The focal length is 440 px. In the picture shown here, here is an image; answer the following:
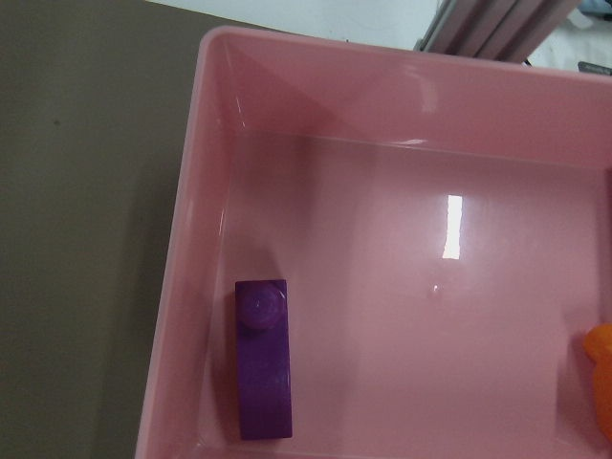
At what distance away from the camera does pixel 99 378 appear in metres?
0.29

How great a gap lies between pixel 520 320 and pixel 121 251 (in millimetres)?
279

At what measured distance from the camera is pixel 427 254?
0.31 meters

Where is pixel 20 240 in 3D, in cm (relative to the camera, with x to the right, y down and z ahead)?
(-19.1, 0.6, 29.6)

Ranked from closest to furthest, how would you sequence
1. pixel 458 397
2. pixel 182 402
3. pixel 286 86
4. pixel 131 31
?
pixel 182 402
pixel 286 86
pixel 458 397
pixel 131 31

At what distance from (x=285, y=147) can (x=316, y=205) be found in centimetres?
4.7

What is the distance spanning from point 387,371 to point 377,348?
1.6cm

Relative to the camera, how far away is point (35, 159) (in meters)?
0.30

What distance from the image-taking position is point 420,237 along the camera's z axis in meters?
0.31

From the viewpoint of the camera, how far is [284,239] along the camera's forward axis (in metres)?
0.31

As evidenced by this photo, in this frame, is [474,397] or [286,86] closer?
[286,86]

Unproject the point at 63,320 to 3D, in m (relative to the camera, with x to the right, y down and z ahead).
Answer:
(-0.159, 0.058, 0.291)

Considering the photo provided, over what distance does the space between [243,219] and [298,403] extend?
12.6cm

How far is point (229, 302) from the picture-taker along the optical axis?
0.29 metres

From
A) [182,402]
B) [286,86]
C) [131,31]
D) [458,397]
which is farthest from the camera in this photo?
[131,31]

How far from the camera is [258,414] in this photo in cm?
26.3

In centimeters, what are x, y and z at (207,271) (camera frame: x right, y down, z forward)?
(-6.0, 2.4, 27.1)

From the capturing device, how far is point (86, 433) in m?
0.28

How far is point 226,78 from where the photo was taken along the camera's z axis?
25.6 centimetres

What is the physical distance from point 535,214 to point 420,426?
0.17 meters

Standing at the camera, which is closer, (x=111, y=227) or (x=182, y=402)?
(x=182, y=402)

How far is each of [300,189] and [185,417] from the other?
0.16m
